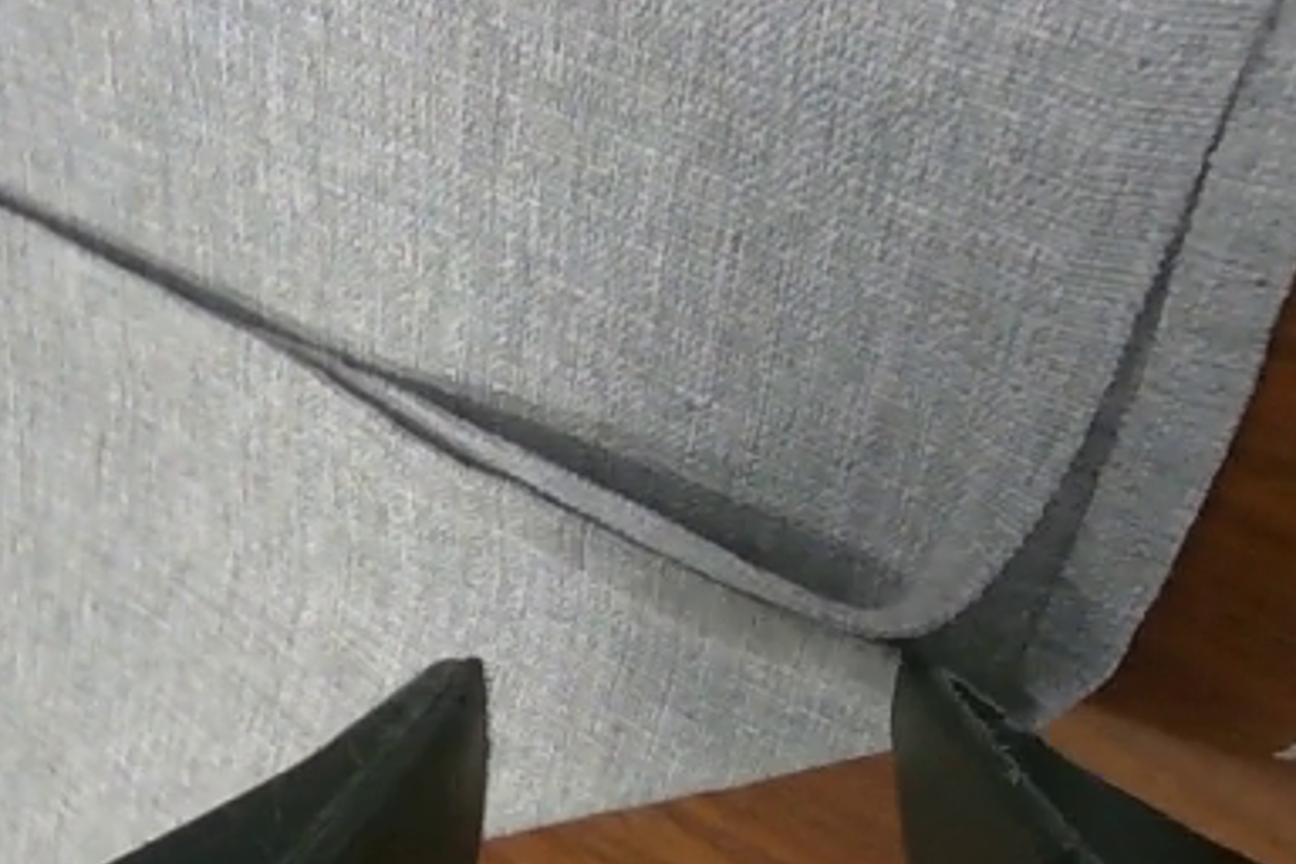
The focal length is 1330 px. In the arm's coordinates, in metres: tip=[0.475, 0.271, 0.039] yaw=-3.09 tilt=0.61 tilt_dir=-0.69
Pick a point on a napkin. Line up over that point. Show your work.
Napkin: at (605, 102)
Where the gripper would land: (761, 602)
Gap right in the picture: about -0.019 m
Gap up in the picture: about 0.059 m
Picture right, in the arm's axes = (cos(yaw), sin(yaw)) = (cos(-3.09), sin(-3.09)) = (-0.999, -0.052)
Picture up, in the arm's axes = (-sin(yaw), cos(yaw)) = (0.052, -0.999)
Move = gap right * picture right + gap up * picture up = -0.019 * (-0.999, -0.052) + 0.059 * (0.052, -0.999) = (0.022, -0.058) m
New position = tip + move = (0.475, 0.271) + (0.022, -0.058) = (0.497, 0.213) m
Distance to move = sqrt(0.022^2 + (-0.058)^2) = 0.062 m
Lined up before moving (within 0.02 m)? 0.062 >= 0.02, so no
